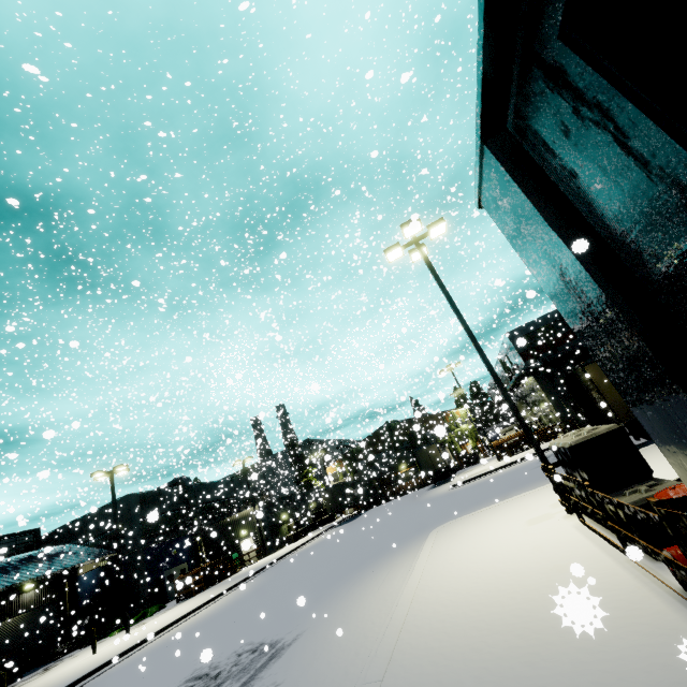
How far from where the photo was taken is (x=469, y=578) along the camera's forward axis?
7445 mm

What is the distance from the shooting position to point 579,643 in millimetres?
4074

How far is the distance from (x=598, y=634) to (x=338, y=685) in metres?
4.35

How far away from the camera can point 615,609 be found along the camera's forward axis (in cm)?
441

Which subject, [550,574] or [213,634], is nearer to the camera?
[550,574]

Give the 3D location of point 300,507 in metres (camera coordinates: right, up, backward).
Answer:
(-5.56, -20.92, -43.91)

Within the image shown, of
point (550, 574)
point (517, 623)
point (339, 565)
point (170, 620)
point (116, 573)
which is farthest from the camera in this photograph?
point (116, 573)

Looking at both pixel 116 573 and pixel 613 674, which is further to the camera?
pixel 116 573

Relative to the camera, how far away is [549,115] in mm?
2527

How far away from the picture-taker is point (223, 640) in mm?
11805

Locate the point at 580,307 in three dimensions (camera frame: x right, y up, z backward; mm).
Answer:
(2082, 316, -3021)

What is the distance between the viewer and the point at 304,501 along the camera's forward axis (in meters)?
45.9

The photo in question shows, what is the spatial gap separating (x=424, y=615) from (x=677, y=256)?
724 cm

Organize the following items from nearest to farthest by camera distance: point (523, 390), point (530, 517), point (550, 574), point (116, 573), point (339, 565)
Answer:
point (550, 574)
point (530, 517)
point (339, 565)
point (116, 573)
point (523, 390)

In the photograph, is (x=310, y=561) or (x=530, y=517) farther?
(x=310, y=561)

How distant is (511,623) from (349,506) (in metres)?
37.0

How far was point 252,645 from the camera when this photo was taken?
995cm

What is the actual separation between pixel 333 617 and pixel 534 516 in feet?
20.8

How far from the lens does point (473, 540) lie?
10109 millimetres

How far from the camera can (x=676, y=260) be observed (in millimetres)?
2082

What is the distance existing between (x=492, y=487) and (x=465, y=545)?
12.1 metres

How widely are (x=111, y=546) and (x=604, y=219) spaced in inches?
1691

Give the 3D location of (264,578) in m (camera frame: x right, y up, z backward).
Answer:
(-5.19, -15.44, -22.61)
